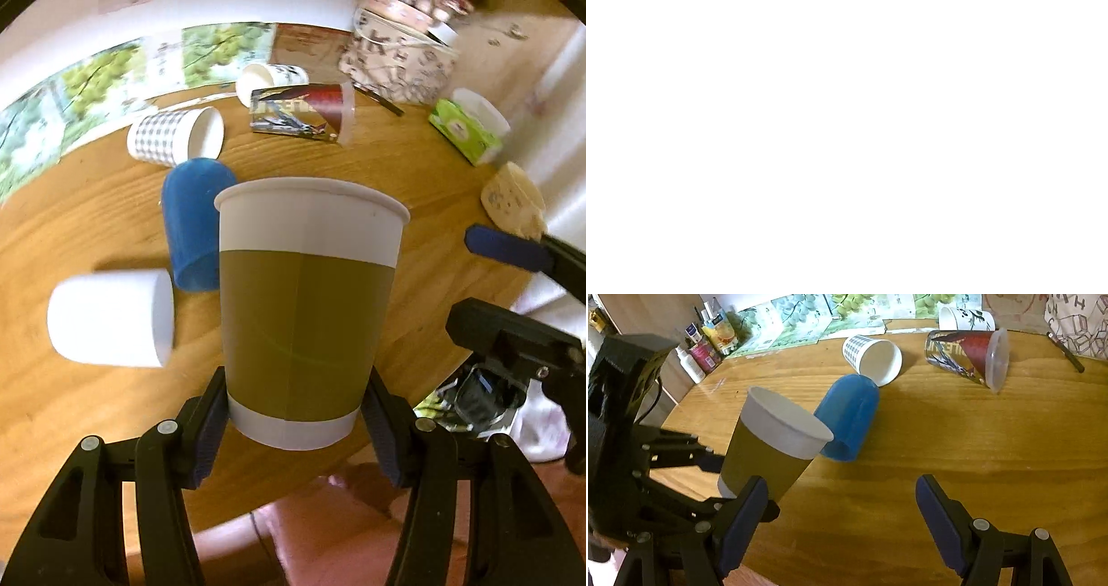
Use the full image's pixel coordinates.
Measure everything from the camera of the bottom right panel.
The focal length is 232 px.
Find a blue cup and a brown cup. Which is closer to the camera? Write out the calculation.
Blue cup: at (849, 417), depth: about 25.1 cm
Brown cup: at (772, 447), depth: about 13.5 cm
Depths: 13.5 < 25.1
Closer to the camera: brown cup
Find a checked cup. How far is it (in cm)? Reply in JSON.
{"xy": [873, 359], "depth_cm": 31.6}
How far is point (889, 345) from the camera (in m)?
0.309
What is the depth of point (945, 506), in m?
0.085
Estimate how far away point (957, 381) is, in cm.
30.1
